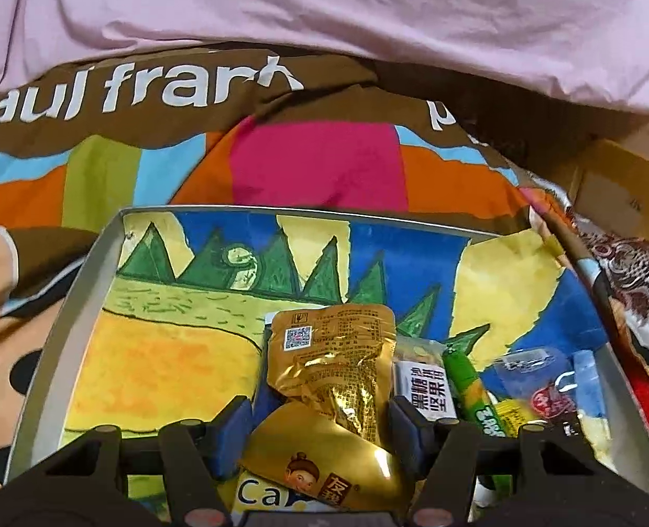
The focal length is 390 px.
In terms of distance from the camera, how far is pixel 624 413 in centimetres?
18.1

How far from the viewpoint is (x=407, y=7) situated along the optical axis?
37.4 centimetres

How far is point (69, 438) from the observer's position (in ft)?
0.514

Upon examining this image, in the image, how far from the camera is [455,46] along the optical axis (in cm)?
38.7

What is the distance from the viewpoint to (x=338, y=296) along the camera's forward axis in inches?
10.33

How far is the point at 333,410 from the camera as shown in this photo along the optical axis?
137 millimetres

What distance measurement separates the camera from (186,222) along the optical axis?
0.873 feet

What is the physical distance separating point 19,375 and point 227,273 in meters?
0.155

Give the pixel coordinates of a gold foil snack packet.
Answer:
(333,362)

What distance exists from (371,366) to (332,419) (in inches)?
1.11

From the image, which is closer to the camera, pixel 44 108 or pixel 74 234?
pixel 74 234

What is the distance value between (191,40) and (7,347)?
371 millimetres

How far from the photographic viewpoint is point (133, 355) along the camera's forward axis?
0.668 ft

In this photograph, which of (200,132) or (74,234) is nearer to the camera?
(74,234)

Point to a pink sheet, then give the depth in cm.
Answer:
[317,0], 37.6 cm

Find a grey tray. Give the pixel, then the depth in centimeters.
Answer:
(71,294), 19.4 centimeters

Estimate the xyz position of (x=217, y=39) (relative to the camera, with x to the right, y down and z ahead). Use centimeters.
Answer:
(-12.0, -26.1, 38.2)

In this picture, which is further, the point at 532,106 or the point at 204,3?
the point at 532,106

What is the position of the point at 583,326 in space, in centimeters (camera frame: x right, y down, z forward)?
(18.8, 4.0, 23.4)

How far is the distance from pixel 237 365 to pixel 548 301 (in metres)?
0.233
